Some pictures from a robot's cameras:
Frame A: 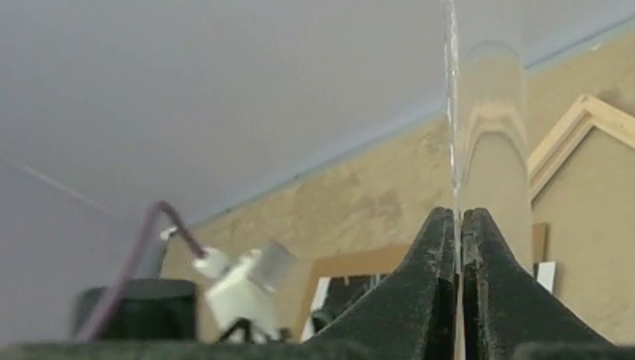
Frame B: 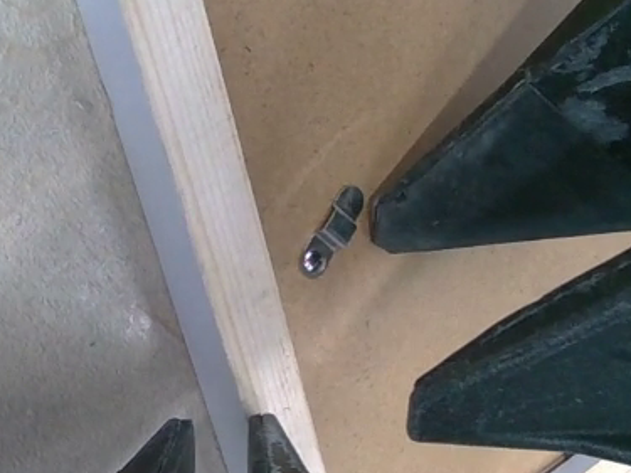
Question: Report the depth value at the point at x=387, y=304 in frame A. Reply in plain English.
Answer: Estimated at 0.092m.

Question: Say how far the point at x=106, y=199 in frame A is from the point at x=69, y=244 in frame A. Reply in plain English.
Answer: I'd say 0.077m.

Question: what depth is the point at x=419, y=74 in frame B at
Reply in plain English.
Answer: Its depth is about 0.173m.

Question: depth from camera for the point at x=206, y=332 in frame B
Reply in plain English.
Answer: The camera is 0.147m from the point at x=206, y=332 in frame B.

